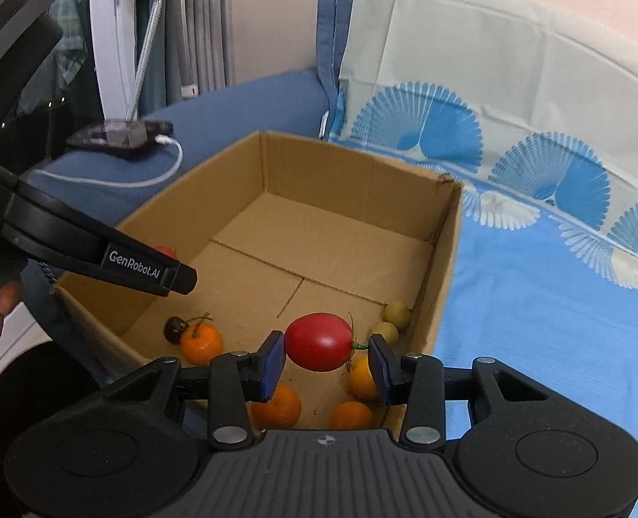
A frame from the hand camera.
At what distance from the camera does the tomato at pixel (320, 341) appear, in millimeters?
134 millimeters
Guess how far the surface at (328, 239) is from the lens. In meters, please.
0.424 meters
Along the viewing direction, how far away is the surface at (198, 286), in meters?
0.357 meters
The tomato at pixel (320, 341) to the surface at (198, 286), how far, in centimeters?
26.2 centimeters
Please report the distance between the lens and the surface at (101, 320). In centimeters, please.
26.2 centimeters
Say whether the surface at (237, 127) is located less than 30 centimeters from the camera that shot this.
no
